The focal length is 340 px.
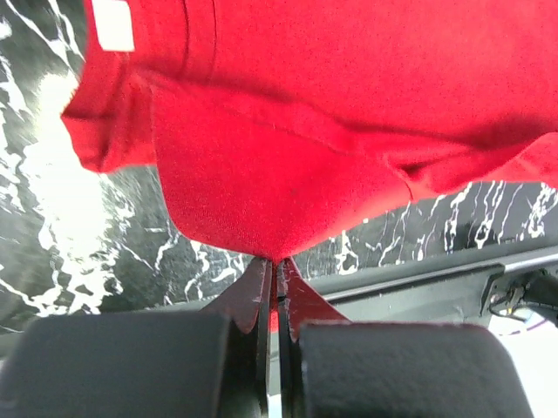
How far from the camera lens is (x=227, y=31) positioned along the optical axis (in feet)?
0.80

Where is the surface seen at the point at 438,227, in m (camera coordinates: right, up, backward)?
(0.197, -0.019, -0.420)

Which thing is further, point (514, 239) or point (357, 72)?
point (514, 239)

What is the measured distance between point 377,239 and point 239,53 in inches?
9.80

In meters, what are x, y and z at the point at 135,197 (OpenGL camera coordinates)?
(-0.117, 0.012, -0.275)

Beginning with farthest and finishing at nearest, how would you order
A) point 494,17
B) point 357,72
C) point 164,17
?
point 494,17 > point 357,72 > point 164,17

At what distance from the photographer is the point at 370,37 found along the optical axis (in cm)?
28.1

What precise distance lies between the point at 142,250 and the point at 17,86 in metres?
0.15

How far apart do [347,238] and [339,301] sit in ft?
0.95

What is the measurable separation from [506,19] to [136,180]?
1.212 ft

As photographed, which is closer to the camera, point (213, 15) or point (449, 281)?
point (213, 15)

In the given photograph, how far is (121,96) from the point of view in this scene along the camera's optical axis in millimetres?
240

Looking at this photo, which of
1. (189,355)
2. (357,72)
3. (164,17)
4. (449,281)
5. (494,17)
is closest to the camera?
(189,355)

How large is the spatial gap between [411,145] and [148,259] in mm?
259

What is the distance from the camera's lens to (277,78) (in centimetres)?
26.8

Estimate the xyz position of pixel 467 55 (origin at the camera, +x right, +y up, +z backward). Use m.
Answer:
(0.178, 0.149, -0.319)

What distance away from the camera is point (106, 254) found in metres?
0.28

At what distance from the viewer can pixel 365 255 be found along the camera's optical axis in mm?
392

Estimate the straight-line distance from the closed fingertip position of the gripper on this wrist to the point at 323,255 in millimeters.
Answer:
227

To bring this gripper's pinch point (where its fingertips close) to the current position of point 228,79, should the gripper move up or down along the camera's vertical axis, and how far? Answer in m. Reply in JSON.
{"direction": "up", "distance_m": 0.120}

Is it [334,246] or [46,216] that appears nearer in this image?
[46,216]

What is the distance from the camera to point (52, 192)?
251mm

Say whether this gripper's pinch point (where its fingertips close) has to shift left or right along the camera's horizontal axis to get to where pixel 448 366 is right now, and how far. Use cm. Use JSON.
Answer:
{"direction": "right", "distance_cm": 1.7}

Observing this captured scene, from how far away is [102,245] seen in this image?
0.28 m

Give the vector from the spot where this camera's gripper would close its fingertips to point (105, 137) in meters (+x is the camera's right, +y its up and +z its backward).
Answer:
(-0.124, 0.073, -0.093)

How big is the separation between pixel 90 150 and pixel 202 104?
86mm

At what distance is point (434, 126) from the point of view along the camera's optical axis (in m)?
0.33
